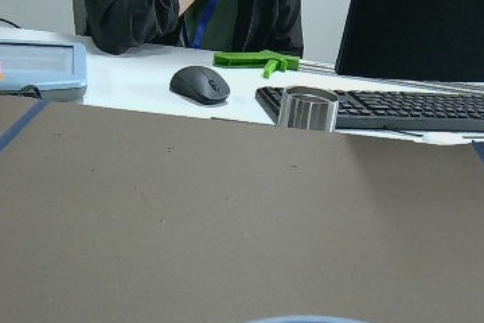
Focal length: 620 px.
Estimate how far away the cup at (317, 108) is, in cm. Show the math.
Physical size ≈ 5.5 cm
Edge pixels: (281, 104), (337, 111)
Apparent size = √((337 − 281)² + (111 − 104)²) = 56 px
Depth = focal length × physical size ÷ apparent size = 620 × 5.5 ÷ 56 = 60.9 cm
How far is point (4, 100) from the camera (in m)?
0.55
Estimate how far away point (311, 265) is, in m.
0.37
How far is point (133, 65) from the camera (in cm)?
107.1
